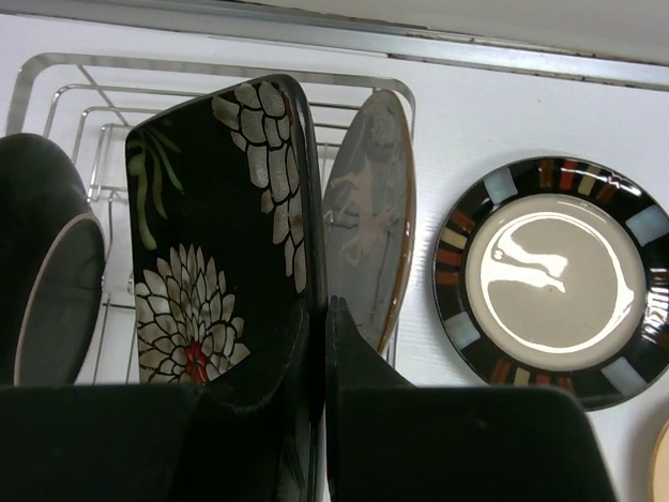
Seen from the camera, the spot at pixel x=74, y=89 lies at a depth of 44.2 cm.
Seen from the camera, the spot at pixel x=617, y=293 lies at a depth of 37.4 cm.
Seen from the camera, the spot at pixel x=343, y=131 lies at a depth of 42.3 cm.
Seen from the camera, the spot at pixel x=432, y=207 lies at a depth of 40.5 cm.
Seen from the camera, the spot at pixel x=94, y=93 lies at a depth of 44.1 cm.
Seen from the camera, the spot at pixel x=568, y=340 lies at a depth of 37.0 cm.
